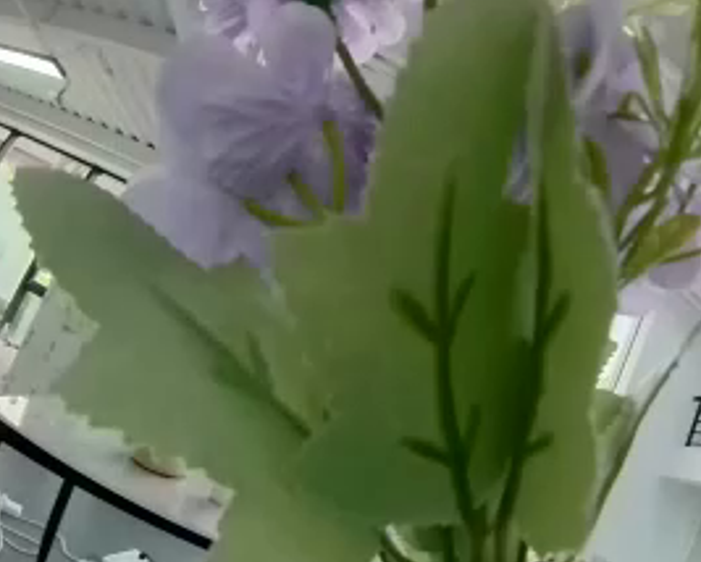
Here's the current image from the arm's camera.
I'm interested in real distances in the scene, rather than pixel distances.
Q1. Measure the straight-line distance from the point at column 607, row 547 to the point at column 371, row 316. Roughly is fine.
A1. 5.68 metres

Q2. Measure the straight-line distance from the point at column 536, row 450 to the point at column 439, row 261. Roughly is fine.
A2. 0.04 metres

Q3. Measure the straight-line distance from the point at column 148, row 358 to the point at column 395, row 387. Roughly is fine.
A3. 0.06 metres

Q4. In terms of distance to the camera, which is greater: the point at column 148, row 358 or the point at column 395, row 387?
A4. the point at column 148, row 358

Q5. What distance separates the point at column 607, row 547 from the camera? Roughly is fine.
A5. 3.48 metres

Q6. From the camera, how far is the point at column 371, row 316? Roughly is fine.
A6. 0.07 metres

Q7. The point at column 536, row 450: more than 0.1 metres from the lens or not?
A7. no

